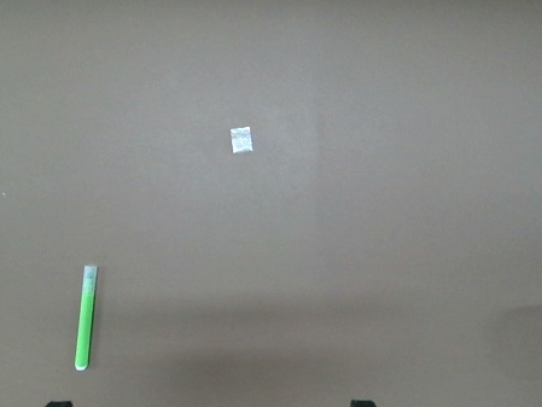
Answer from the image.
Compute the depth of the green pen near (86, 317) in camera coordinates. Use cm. 56.3 cm or so.
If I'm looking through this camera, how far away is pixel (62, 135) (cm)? Close to 57.1 cm.
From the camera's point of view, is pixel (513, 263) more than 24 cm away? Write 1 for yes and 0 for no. 1
